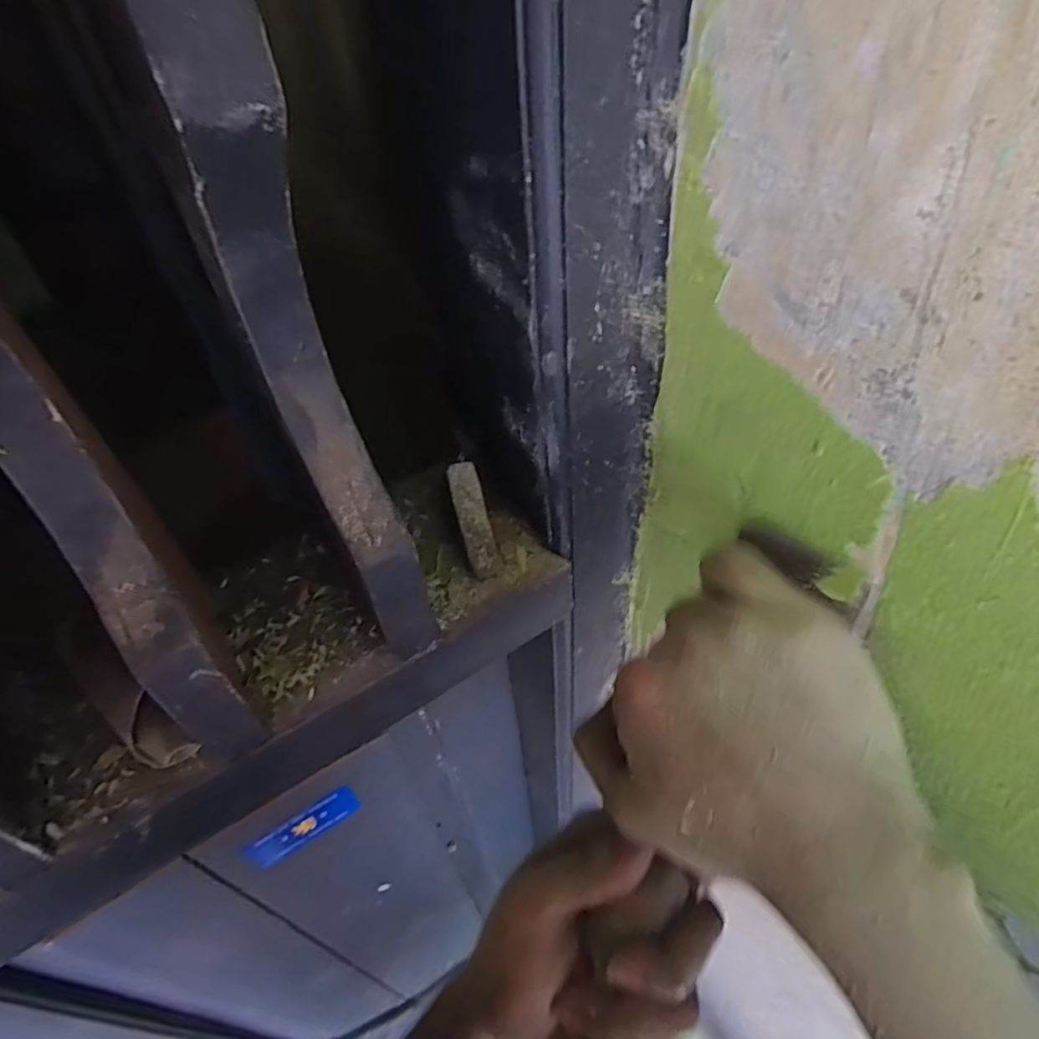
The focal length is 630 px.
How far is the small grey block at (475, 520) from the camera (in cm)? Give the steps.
Edge pixels: (457, 462), (487, 577)
Real size ≈ 5.5 cm
Apparent size = √((487 − 457)² + (577 − 462)²) = 119 px
Depth = focal length × real size / apparent size = 630 × 5.5 / 119 = 29.1 cm
